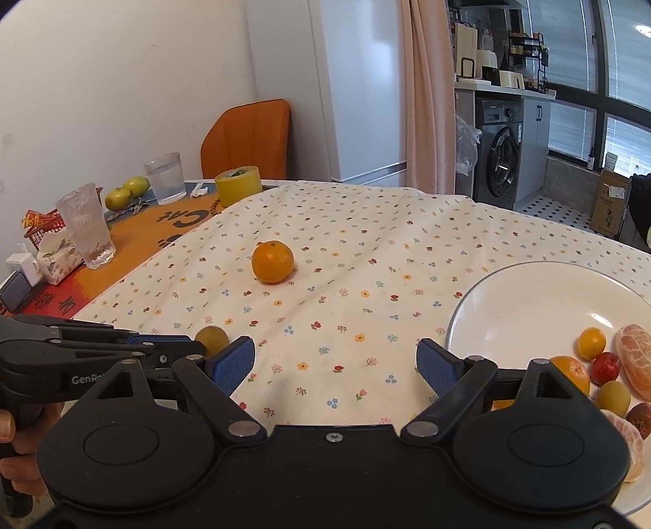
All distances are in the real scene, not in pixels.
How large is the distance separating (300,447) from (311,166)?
3.481 ft

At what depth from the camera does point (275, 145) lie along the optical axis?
95.3 centimetres

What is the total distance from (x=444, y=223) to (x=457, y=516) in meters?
0.364

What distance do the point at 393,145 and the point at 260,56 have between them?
2.190 feet

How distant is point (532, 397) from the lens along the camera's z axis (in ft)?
0.197

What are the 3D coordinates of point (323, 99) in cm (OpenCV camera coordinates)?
(-3.4, -52.7, 84.5)

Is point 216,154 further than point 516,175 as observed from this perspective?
No

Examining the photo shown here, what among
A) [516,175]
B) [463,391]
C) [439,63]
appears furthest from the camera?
[516,175]

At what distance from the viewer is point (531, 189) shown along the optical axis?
1.960 m

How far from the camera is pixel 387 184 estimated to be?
1.100 metres

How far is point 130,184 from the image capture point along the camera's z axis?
635 millimetres

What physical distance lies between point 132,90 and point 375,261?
1212mm

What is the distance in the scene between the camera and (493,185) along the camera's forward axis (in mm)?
1537

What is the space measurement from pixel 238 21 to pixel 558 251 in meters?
1.411

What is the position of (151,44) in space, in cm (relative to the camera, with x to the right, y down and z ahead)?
(-73.0, -89.3, 79.0)

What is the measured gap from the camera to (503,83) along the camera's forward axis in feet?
4.405

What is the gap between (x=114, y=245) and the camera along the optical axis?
40.5 centimetres

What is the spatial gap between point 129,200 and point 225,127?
2.132 feet

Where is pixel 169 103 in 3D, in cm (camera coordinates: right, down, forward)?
(-67.0, -67.3, 96.5)

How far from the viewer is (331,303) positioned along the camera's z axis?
25.0cm

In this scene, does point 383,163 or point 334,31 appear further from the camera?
point 383,163

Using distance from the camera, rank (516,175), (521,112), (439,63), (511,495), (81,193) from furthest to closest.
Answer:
(516,175) > (521,112) > (439,63) > (81,193) > (511,495)

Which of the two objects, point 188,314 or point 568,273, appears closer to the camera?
point 568,273
